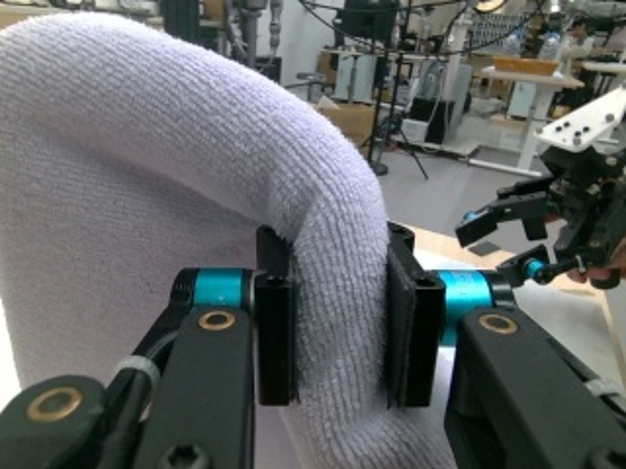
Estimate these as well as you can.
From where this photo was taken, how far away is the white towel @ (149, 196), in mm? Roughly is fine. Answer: 93 millimeters
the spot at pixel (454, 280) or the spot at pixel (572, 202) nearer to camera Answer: The spot at pixel (454, 280)
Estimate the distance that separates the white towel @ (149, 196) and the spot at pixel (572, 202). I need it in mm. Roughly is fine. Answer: 373 millimeters
